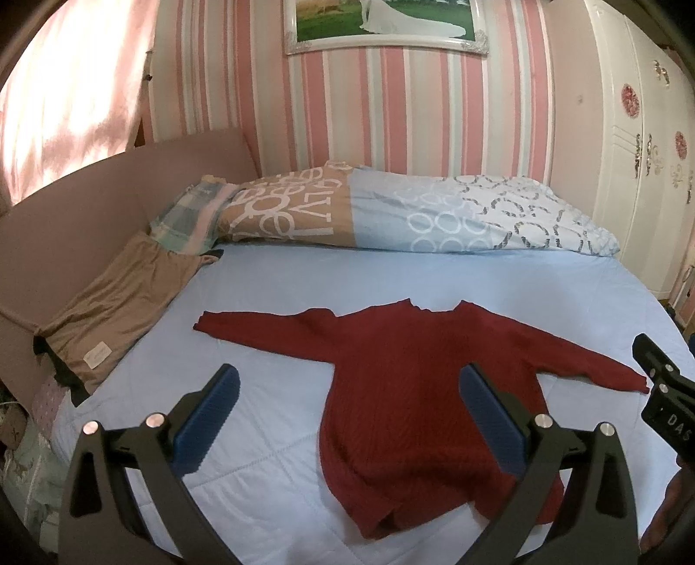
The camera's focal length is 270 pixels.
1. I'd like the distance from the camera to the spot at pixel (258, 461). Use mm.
around 336mm
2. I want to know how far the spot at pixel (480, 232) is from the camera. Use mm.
around 850mm
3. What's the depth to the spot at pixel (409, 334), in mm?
around 559mm
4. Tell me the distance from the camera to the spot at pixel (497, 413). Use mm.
around 74mm
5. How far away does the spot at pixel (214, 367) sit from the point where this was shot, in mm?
around 509mm
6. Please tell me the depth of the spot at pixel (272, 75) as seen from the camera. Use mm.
around 1405mm
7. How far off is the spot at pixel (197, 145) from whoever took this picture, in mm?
around 1227mm
